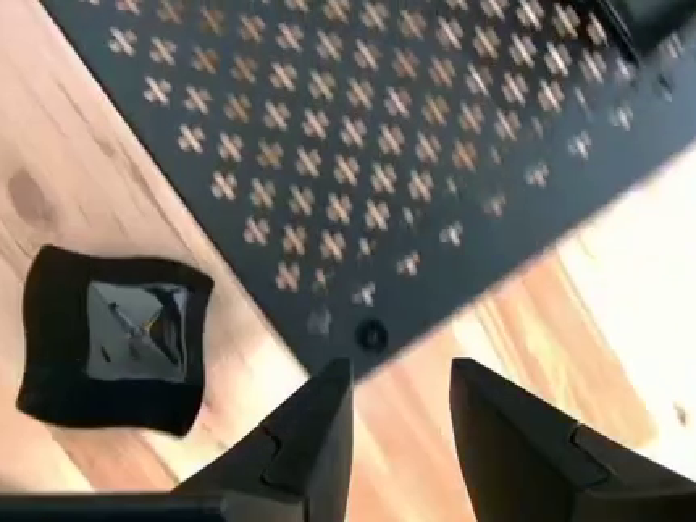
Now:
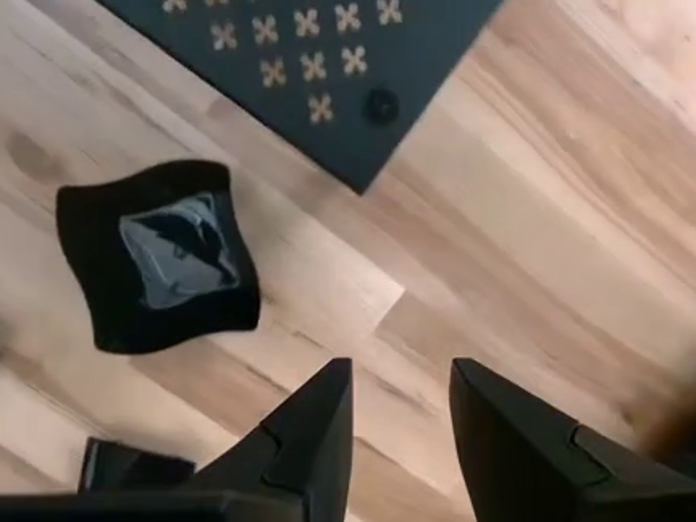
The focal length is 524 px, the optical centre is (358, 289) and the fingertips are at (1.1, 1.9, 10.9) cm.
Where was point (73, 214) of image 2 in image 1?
[49, 267]
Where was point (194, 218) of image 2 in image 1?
[165, 305]
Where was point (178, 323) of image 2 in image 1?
[109, 400]
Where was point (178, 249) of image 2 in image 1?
[137, 328]
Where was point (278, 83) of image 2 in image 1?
[290, 288]
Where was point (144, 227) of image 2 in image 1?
[112, 297]
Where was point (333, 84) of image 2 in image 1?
[336, 304]
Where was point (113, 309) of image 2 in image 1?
[50, 368]
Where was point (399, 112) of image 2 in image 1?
[386, 346]
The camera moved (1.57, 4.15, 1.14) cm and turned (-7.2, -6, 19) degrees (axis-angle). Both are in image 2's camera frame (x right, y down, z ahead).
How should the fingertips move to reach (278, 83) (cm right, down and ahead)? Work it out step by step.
Same point in image 1: (290, 288)
Lens distortion: small
Corrected for the turn = (290, 288) rotated by (7.2, 6, -19) degrees = (337, 236)
Shift in y = 236 − 83 = 153 px
Pixels from centre = 236 − 289 = -53 px
Depth = (focal length × move down − pixels from centre × move ahead) ÷ shift = (524 × 4.15 − (-53) × 1.14) ÷ 153 = (2174.6 − (-60.42)) ÷ 153 = 2235.02 ÷ 153 = 14.6 cm
Right of the camera = (x − centre x) × depth ÷ focal length = (278 − 358) × 14.6 ÷ 524 = -2.2 cm
Down from the camera = (y − centre y) × depth ÷ focal length = (83 − 289) × 14.6 ÷ 524 = -5.7 cm
Offset = (right, down, depth) − fingertips = (-2.2, -5.7, 14.6) − (1.1, 1.9, 10.9) = (-3.3, -7.6, 3.7) cm
Between the fingers? no
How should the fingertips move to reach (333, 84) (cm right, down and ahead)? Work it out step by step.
Same point in image 1: (336, 304)
Lens distortion: small
Corrected for the turn = (336, 304) rotated by (7.2, 6, -19) degrees = (385, 236)
Shift in y = 236 − 84 = 152 px
Pixels from centre = 236 − 289 = -53 px
Depth = (focal length × move down − pixels from centre × move ahead) ÷ shift = (524 × 4.15 − (-53) × 1.14) ÷ 152 = (2174.6 − (-60.42)) ÷ 152 = 2235.02 ÷ 152 = 14.7 cm
Right of the camera = (x − centre x) × depth ÷ focal length = (333 − 358) × 14.7 ÷ 524 = -0.7 cm
Down from the camera = (y − centre y) × depth ÷ focal length = (84 − 289) × 14.7 ÷ 524 = -5.8 cm
Offset = (right, down, depth) − fingertips = (-0.7, -5.8, 14.7) − (1.1, 1.9, 10.9) = (-1.8, -7.7, 3.8) cm
Between the fingers? no
